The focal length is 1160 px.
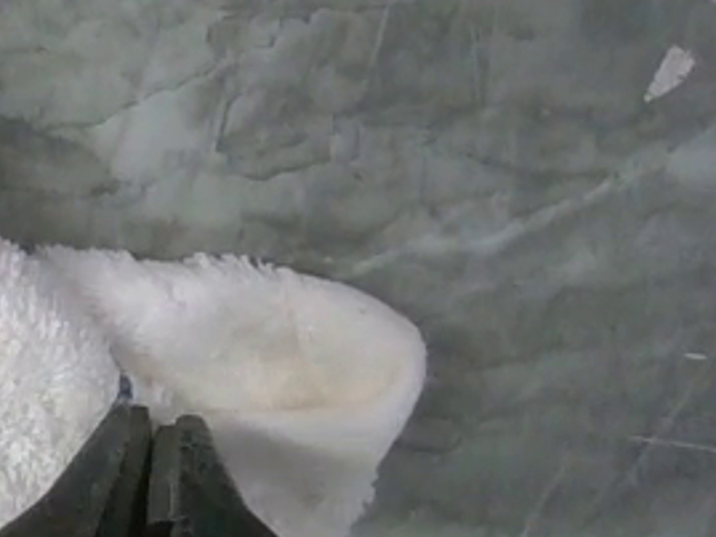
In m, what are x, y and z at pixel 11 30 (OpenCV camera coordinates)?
(-0.045, -0.031, 0.144)

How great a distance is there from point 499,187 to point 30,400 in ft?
0.220

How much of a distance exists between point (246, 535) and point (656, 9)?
90 millimetres

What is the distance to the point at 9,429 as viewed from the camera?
0.145 metres

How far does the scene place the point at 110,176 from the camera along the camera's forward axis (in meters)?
0.150

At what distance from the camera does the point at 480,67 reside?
151 millimetres

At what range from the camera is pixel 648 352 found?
163mm

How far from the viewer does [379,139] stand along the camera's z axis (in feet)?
0.499

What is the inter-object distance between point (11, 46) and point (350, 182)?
0.155ft

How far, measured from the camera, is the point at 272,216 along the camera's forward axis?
0.503 feet

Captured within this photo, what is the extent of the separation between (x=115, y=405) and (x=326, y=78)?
0.050 meters

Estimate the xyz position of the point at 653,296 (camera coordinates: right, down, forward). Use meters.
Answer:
(0.039, 0.004, 0.161)

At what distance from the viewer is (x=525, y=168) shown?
6.10 inches

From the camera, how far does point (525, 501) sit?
167 mm

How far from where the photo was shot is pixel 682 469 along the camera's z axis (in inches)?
6.59

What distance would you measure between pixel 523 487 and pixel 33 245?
7.6cm

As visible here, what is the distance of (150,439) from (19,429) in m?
0.025

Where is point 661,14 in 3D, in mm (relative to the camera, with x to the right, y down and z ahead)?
(37, -32, 152)
